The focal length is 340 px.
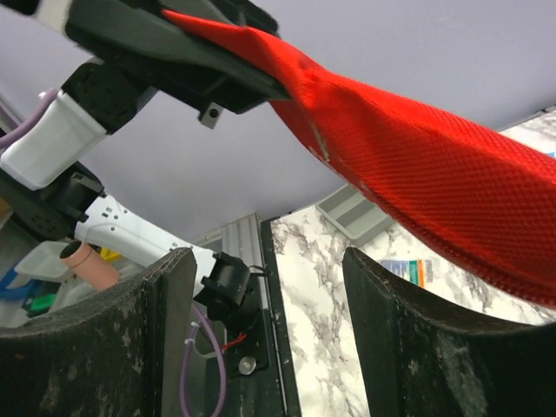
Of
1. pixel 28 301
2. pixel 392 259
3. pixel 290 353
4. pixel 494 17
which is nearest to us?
pixel 290 353

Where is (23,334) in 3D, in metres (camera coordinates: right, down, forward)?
(-0.040, 0.019, 0.053)

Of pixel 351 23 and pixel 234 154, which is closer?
pixel 351 23

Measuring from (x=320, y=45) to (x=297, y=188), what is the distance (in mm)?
313

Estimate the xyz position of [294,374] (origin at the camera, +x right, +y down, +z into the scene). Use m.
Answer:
(0.022, 0.247, 0.512)

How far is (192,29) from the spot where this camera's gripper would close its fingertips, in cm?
10.9

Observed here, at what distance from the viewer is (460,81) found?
702 mm

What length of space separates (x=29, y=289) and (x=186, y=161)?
2150 millimetres

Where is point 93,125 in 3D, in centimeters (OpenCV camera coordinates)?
(-18.3, -8.3, 32.9)

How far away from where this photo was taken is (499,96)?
0.737m

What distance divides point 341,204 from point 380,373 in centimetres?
66.3

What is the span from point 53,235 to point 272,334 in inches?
14.27

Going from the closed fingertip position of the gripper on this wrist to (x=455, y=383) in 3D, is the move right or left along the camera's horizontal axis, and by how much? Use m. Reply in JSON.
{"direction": "right", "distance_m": 0.035}

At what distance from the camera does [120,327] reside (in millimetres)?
78

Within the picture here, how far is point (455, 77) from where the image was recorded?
0.696 metres

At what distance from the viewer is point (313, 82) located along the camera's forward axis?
130 mm

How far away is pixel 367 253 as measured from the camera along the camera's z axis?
2.051 feet

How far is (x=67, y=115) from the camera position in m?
0.329

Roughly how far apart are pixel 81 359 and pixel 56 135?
365 mm

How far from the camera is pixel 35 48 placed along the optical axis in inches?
22.07

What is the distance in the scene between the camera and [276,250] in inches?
28.45

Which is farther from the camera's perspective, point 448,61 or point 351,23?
point 448,61

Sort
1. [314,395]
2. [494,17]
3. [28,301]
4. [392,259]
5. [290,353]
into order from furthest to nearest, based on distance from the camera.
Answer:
[28,301]
[494,17]
[392,259]
[290,353]
[314,395]

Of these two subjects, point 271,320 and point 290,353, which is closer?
point 290,353

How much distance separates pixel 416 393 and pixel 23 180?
48.2 centimetres

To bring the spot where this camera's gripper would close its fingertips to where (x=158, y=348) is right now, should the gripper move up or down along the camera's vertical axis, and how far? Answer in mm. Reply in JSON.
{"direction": "down", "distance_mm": 22}

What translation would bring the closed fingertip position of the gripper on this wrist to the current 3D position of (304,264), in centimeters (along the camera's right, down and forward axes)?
(5.2, 8.5, 51.5)
